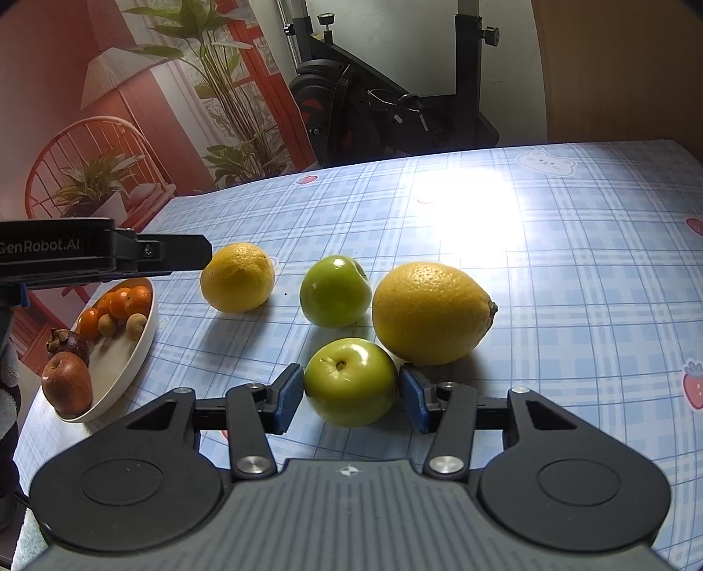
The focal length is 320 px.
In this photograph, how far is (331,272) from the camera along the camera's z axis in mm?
190

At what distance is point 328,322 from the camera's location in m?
0.196

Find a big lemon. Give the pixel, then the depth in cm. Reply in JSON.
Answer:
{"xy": [431, 313], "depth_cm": 14.0}

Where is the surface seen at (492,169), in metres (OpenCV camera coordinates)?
(0.141, -0.117, 0.284)

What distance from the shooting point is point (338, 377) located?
4.74 inches

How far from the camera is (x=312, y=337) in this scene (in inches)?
8.42

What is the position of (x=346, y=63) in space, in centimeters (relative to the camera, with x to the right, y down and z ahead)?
(-0.1, -67.2, 81.7)

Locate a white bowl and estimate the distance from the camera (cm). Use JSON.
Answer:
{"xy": [136, 352], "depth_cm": 22.8}

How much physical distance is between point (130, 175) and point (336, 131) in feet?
2.192

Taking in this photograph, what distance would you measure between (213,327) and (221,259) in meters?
0.064

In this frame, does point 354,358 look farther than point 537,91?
No

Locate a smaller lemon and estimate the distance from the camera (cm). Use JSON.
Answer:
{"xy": [237, 277], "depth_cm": 21.8}

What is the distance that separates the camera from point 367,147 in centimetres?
103.2

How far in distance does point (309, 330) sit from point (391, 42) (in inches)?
45.04

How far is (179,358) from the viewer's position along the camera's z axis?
239 millimetres

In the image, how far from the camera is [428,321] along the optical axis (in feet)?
0.459

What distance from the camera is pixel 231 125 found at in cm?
82.4

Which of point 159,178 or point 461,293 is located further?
point 159,178

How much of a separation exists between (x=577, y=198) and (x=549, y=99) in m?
0.218

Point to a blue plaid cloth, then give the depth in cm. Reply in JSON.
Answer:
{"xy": [571, 264], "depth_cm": 17.9}

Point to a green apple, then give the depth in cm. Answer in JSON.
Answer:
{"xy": [350, 381], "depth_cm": 11.9}

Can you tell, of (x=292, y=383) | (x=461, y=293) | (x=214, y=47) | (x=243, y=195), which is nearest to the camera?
(x=292, y=383)
